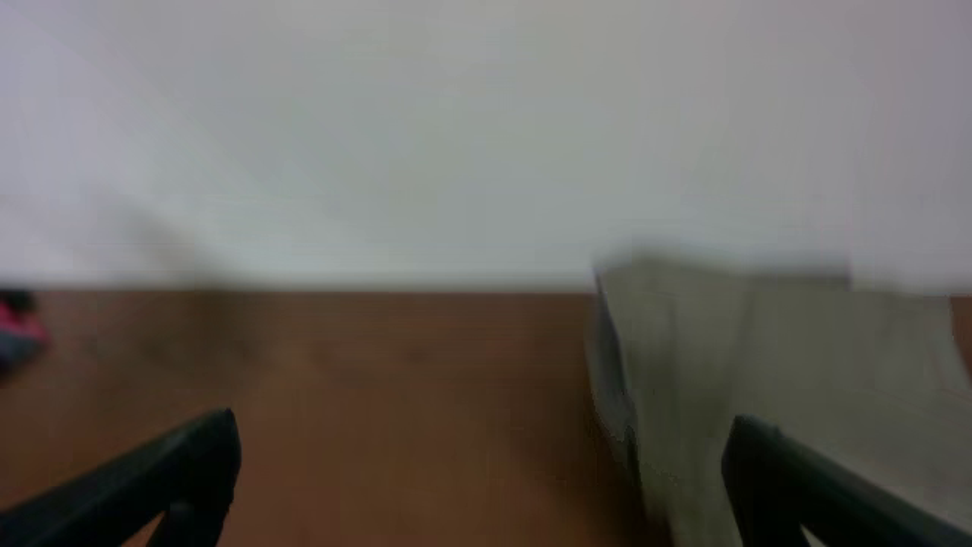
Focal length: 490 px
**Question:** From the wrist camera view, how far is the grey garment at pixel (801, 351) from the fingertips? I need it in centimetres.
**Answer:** 42.1 cm

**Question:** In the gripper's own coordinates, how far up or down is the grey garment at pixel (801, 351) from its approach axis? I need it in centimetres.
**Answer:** down by 16.3 cm

